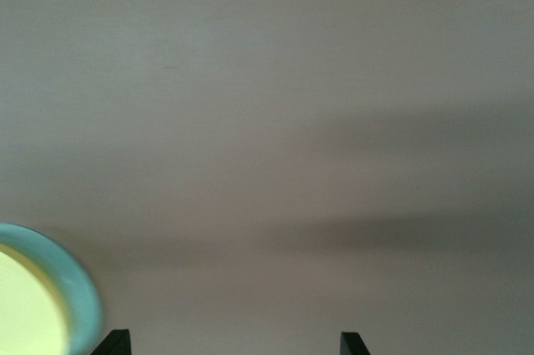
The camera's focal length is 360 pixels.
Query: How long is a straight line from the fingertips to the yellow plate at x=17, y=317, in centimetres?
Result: 32.9
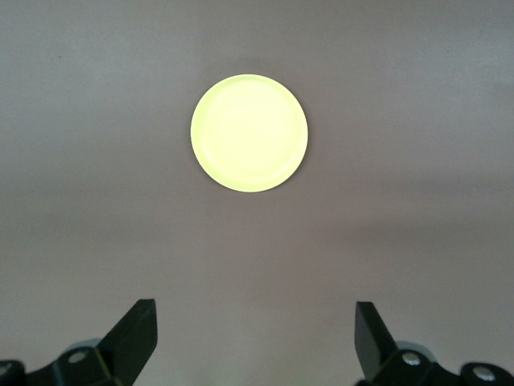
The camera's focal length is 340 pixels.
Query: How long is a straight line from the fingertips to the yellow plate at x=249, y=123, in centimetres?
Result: 41.4
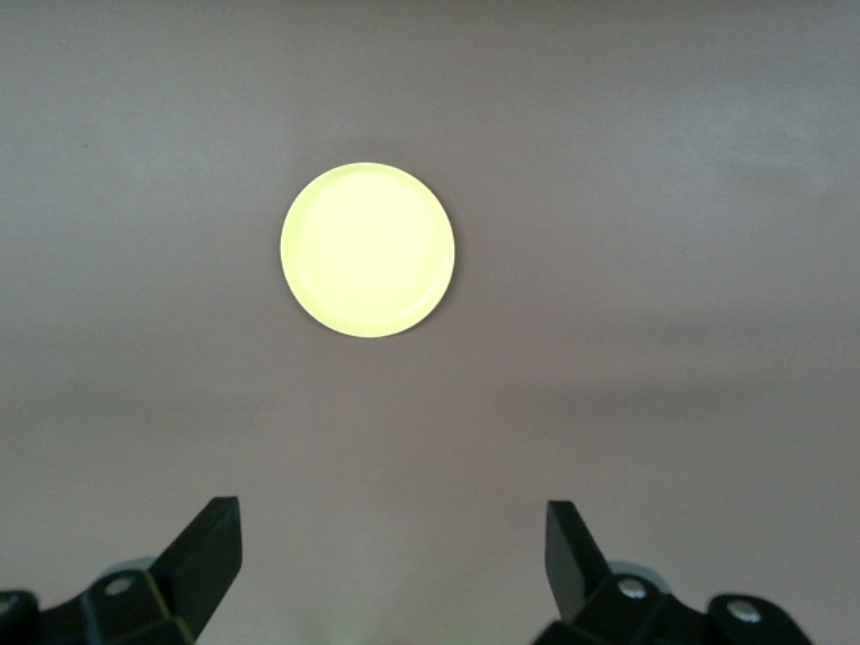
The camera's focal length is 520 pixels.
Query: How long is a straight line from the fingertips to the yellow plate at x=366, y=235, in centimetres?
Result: 43.1
